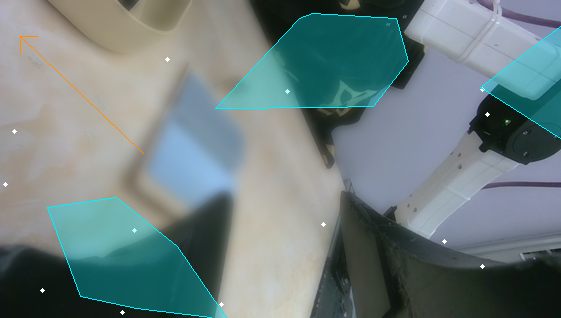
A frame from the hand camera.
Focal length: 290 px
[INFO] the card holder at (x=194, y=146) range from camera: 253 millimeters.
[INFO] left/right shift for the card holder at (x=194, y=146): 80 millimeters to the left.
